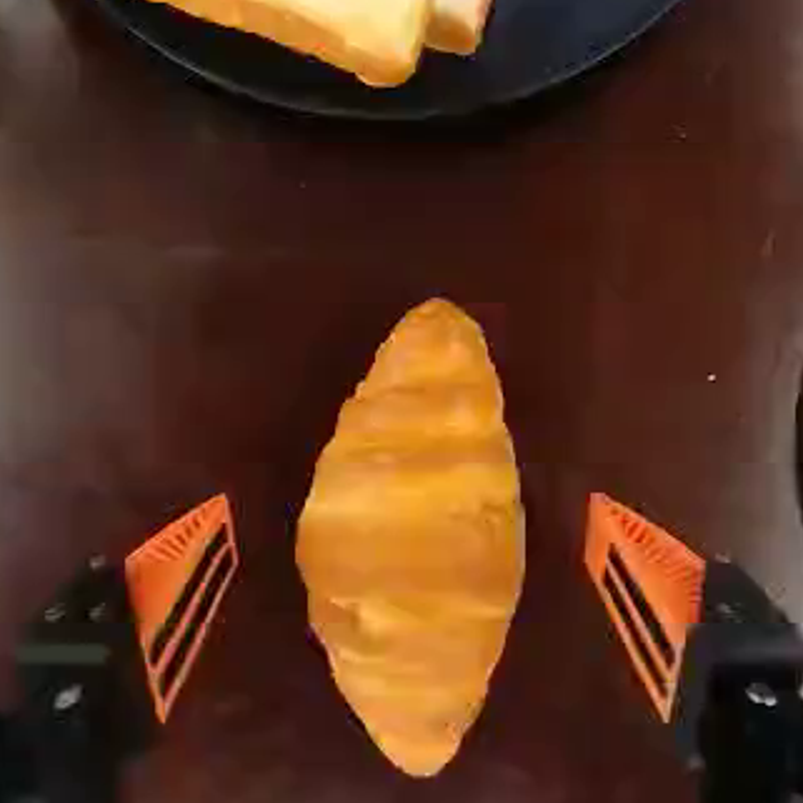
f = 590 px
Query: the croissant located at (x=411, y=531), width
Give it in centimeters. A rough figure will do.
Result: My estimate is 6 cm.
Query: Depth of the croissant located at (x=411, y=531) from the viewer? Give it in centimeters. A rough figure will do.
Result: I'd estimate 16 cm.
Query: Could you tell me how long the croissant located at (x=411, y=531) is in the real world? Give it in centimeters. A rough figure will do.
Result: That's around 14 cm.
